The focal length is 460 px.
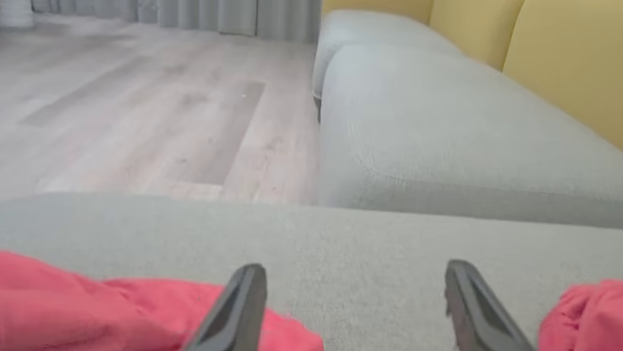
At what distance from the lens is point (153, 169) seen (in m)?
1.385

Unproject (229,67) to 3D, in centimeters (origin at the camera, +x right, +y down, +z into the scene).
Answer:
(-44.8, -58.5, 269.0)

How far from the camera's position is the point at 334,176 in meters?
0.770

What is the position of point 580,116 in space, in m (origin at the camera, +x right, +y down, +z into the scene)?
(0.654, -0.147, 1.098)

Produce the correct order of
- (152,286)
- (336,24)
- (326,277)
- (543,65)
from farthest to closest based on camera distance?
(336,24) > (543,65) > (326,277) > (152,286)

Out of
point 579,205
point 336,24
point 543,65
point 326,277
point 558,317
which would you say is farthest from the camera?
point 336,24

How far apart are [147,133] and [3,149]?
0.415m

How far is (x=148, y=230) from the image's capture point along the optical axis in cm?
40.1

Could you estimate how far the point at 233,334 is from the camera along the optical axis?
0.082 m

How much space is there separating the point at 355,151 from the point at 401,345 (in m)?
0.490

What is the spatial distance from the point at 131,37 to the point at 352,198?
289.6cm

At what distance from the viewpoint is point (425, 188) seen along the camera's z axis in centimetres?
65.9

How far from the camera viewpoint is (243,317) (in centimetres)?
8.8

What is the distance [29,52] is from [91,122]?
1143mm

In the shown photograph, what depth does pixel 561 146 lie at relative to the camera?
0.779 metres

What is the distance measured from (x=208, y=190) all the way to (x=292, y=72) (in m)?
1.583

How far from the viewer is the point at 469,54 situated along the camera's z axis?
6.318 ft

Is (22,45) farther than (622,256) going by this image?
Yes

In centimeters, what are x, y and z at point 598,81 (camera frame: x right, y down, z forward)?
(67.1, -22.4, 105.7)

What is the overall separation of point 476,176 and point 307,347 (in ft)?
1.649

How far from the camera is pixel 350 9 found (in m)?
2.820

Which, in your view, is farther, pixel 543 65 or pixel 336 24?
pixel 336 24
